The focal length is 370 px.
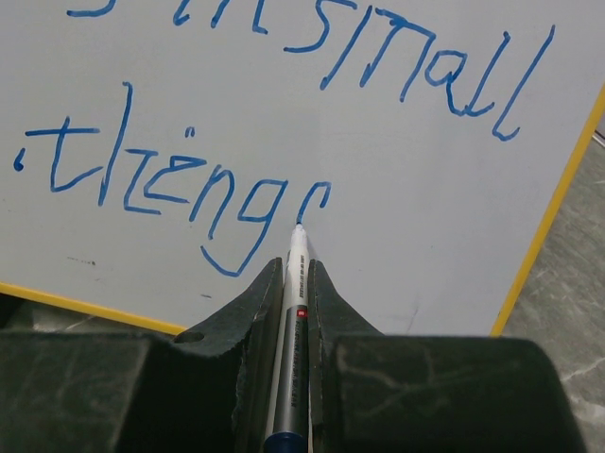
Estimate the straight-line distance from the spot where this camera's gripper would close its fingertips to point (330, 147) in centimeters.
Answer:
7.5

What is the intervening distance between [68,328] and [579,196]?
0.459 meters

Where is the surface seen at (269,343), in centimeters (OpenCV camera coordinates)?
(-1.1, 3.2, 10.1)

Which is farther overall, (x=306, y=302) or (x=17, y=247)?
(x=17, y=247)

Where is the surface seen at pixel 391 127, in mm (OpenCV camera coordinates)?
(42, -50, 193)

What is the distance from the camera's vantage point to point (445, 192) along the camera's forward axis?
20.2 centimetres

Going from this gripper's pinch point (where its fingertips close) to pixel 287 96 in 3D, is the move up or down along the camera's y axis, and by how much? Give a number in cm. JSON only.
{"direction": "up", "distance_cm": 8.3}

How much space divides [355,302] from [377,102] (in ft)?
0.357

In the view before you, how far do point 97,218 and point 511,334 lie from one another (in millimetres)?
291

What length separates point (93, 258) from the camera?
0.201m

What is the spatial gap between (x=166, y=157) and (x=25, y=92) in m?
0.073

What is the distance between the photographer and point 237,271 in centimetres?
20.5

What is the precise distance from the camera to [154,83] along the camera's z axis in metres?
0.182

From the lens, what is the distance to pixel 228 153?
0.630ft

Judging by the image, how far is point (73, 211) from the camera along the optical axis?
19.5cm

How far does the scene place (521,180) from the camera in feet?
0.664

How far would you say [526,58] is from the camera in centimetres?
18.9

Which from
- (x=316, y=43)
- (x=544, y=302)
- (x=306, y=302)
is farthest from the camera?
(x=544, y=302)

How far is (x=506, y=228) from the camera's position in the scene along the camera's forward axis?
0.682 feet

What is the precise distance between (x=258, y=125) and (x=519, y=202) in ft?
0.487

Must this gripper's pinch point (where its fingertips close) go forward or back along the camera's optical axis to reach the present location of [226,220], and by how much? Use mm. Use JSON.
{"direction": "forward", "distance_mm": 51}

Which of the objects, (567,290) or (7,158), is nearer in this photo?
(7,158)

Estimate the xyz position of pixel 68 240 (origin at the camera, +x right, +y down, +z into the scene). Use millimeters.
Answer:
(-130, 8, 198)

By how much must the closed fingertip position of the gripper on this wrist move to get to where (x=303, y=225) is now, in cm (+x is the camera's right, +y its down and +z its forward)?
(0.2, -1.8, 5.3)

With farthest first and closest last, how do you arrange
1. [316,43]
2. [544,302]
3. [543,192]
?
[544,302] > [543,192] > [316,43]

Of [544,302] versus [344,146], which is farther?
[544,302]

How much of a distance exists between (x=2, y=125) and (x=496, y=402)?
0.236 m
